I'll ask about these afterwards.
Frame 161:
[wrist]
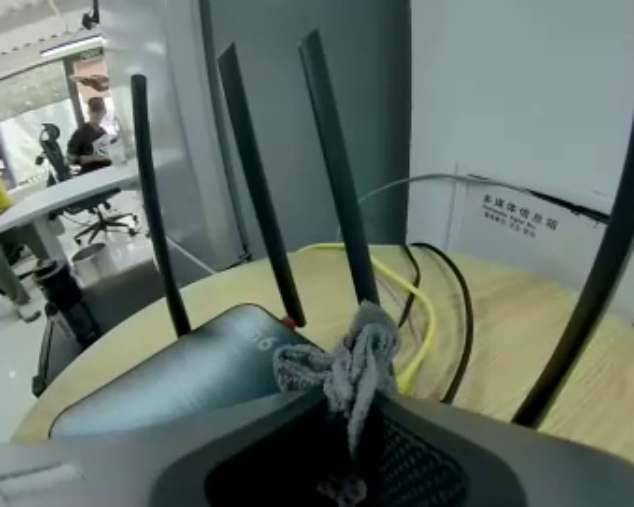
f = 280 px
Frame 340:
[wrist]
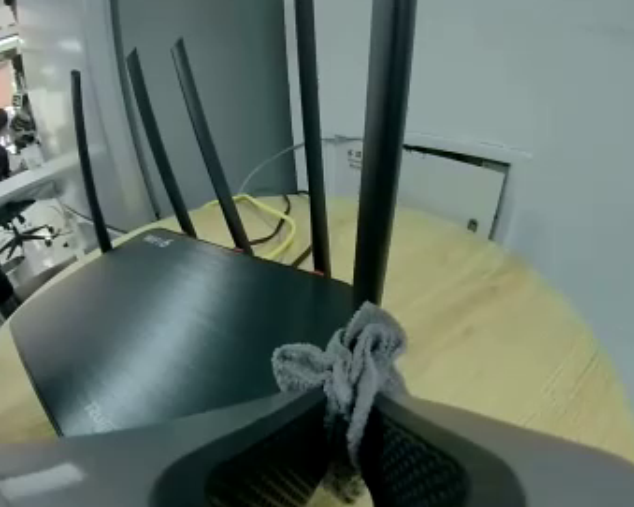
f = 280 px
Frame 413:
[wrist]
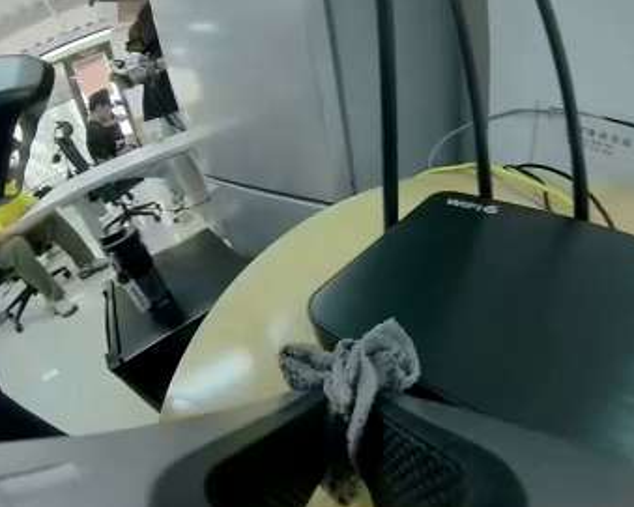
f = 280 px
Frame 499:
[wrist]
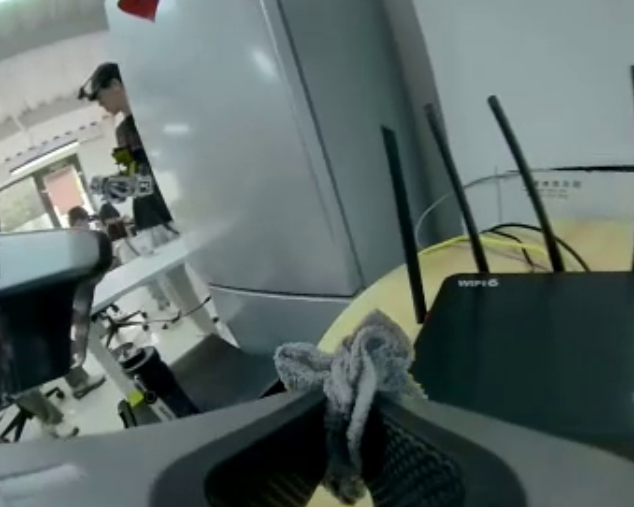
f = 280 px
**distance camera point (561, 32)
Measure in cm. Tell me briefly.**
Looks like 26.8 cm.

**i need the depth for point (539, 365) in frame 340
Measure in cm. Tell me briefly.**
15.5 cm.

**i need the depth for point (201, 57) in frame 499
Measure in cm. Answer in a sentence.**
It's 40.0 cm away.

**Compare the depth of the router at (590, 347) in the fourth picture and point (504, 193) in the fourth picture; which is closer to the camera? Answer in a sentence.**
The router at (590, 347) in the fourth picture sits closer.

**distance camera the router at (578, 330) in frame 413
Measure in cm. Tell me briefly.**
Depth: 9.0 cm.

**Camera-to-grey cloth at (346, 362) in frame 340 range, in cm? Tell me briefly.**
Close to 10.7 cm.

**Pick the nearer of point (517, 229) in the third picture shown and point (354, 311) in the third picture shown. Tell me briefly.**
Looks like point (354, 311) in the third picture shown.

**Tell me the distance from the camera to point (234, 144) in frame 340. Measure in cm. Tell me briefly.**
Around 59.1 cm.

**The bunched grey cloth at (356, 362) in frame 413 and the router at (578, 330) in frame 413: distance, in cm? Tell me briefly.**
Just about 9.9 cm.

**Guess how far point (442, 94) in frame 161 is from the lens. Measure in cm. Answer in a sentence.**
It's roughly 33.1 cm from the lens.

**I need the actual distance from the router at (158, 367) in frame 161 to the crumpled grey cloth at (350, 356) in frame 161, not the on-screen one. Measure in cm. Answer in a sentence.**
That's roughly 13.6 cm.

